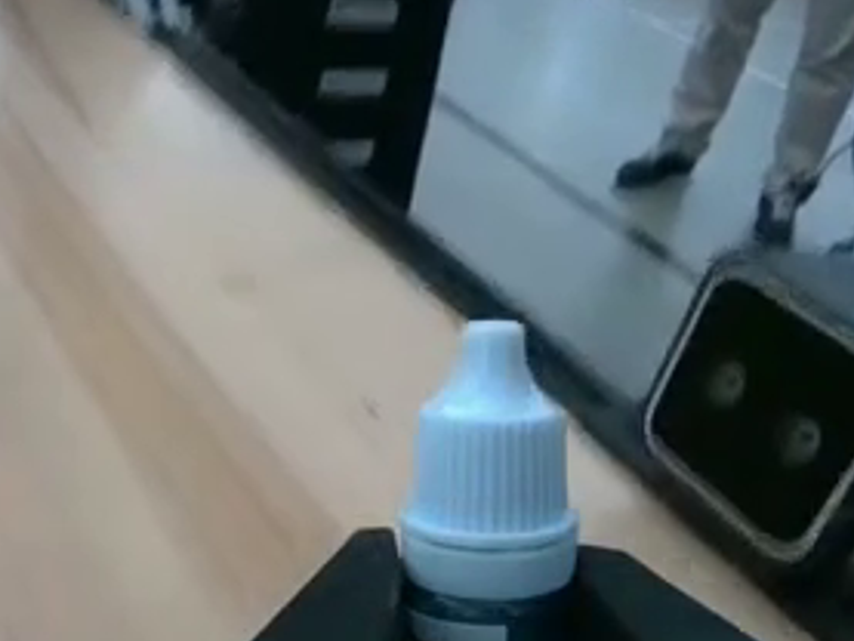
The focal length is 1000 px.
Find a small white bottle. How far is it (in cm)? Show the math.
Location: (488, 519)
Edges: (405, 571), (571, 571)
Size in pixels = 571 - 405 = 166 px
Actual size ~ 1.6 cm
Distance = focal length * actual size / size in pixels = 1000 * 1.6 / 166 = 9.6 cm
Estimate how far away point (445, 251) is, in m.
0.281
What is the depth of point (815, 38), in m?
2.199
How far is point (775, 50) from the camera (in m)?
3.409
